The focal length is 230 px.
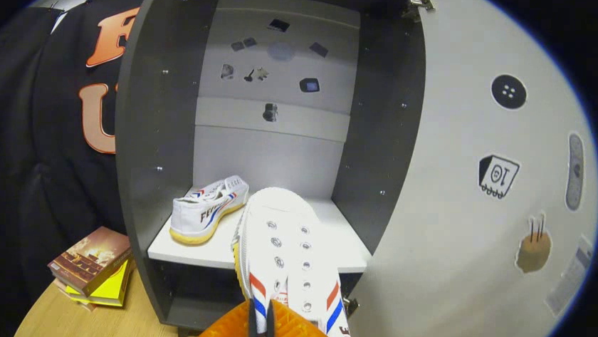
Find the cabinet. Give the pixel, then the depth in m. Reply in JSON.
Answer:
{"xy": [156, 153], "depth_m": 0.283}

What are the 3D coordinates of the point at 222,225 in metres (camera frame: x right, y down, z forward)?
(-0.122, 0.104, 0.350)

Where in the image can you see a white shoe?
(284, 252)

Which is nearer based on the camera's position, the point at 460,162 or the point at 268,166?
the point at 460,162

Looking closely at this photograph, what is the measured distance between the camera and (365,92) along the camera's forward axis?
0.47m

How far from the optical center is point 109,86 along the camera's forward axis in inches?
18.24

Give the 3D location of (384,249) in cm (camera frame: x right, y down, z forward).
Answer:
(12.6, 12.6, 30.0)

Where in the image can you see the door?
(470, 239)

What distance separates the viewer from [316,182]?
0.58m

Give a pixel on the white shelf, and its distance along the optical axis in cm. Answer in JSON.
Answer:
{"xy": [344, 247], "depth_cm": 36.0}

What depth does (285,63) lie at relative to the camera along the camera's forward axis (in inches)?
19.19

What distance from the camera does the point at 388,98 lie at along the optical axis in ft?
1.23

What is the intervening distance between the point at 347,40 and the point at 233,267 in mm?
601

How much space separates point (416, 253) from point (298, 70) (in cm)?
47.1

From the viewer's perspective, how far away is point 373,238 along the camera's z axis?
357 mm

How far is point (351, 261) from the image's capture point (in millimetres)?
322

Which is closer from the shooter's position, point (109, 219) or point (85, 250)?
point (85, 250)

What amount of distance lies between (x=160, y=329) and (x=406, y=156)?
62.4 centimetres

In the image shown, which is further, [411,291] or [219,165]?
[219,165]

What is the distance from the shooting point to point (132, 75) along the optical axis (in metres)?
0.18

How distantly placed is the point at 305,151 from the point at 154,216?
0.37 metres
